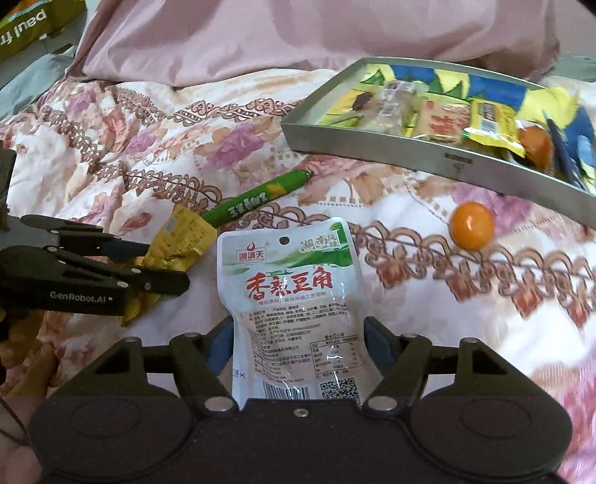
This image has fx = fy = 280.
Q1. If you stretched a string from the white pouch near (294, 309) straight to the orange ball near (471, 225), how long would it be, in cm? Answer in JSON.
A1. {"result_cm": 13.0}

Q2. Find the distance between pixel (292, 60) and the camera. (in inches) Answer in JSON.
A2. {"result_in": 19.6}

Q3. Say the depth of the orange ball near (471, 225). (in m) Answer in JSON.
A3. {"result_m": 0.163}

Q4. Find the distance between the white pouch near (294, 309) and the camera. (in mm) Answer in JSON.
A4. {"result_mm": 153}

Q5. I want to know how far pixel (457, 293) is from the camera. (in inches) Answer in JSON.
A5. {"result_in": 6.1}

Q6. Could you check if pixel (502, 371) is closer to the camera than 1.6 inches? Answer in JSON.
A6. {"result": false}

